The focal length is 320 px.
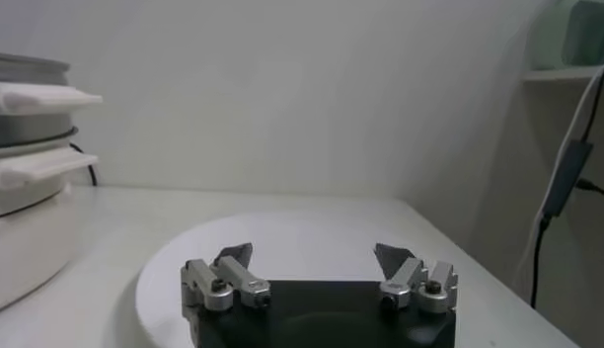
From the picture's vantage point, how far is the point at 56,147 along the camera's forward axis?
0.321 meters

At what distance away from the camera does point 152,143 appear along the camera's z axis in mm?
626

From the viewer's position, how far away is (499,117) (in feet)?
2.173

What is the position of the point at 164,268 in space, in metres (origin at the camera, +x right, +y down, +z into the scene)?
(-0.143, 0.098, 0.333)

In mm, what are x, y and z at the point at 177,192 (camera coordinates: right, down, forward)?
(-245, 36, 633)

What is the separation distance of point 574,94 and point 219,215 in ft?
2.431

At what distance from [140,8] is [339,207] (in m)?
0.510

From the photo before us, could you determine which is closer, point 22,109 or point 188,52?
point 22,109

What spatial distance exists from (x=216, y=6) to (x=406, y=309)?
1.964ft

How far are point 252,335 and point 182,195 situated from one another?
54.2 cm

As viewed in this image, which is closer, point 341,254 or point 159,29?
point 341,254

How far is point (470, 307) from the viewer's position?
1.128 ft

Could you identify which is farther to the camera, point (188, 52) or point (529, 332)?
point (188, 52)

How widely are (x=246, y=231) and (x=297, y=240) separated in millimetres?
72

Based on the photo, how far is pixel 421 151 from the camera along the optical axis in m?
0.669

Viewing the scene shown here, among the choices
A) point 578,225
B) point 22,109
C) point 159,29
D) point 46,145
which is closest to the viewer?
point 22,109

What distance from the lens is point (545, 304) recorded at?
0.743 metres

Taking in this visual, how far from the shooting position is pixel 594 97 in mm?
515

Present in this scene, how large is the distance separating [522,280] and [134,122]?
79.5 cm

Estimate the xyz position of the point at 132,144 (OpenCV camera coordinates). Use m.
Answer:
(-0.329, -0.057, 0.623)

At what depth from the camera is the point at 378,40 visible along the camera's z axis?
60.8 centimetres

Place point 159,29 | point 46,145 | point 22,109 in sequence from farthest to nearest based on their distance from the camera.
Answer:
point 159,29 → point 46,145 → point 22,109

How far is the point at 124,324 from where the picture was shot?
28.4 cm
